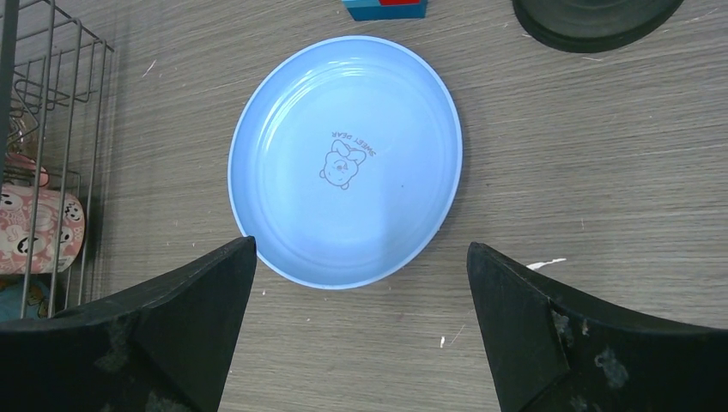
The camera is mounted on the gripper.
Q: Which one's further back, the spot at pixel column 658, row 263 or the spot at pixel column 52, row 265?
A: The spot at pixel column 52, row 265
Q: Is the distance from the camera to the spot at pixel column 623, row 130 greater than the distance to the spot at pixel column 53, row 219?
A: No
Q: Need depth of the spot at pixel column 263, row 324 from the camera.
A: 32.5 centimeters
